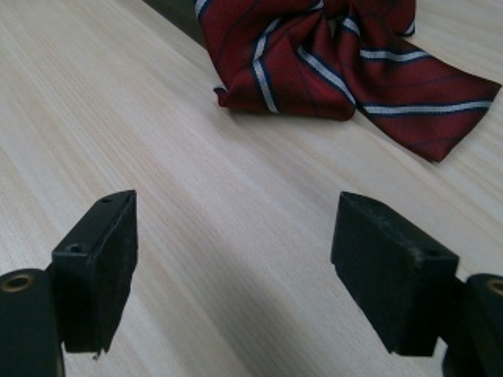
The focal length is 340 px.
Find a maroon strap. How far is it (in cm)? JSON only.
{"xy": [296, 68], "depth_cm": 15.8}
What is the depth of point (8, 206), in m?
0.163
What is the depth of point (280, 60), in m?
0.156
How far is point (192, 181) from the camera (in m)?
0.164
